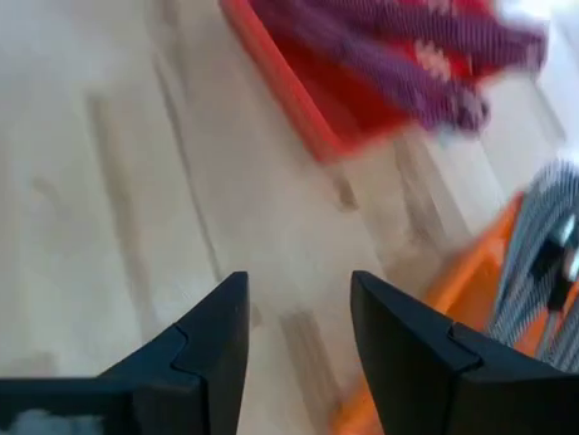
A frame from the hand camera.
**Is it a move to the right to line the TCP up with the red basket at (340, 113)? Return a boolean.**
True

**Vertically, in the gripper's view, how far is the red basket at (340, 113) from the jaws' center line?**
Up by 3.2 centimeters

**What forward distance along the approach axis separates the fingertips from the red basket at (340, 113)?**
15.4 centimeters

